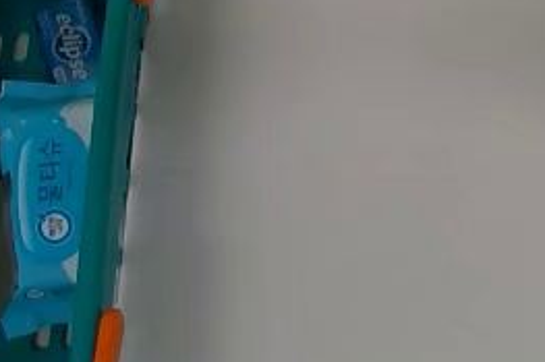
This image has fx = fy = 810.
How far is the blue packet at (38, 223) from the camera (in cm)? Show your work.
True size ≈ 14.3 cm
Opposite edges: (35, 330), (42, 84)
Apparent size = √((42 - 35)² + (330 - 84)²) = 246 px
Depth = focal length × true size / apparent size = 810 × 14.3 / 246 = 47.1 cm
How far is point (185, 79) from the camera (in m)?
0.379
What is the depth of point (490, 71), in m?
0.380
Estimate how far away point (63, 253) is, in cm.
44.0
